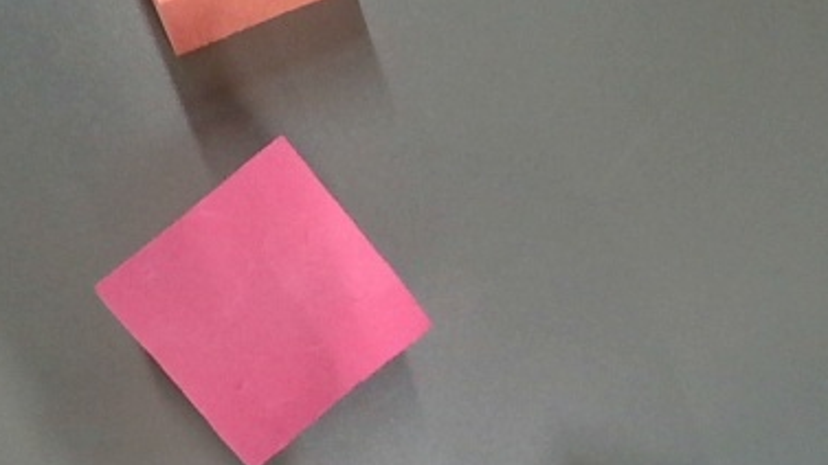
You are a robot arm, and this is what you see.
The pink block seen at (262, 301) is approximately 6 cm in width.
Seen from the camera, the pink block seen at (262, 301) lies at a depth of 21 cm.
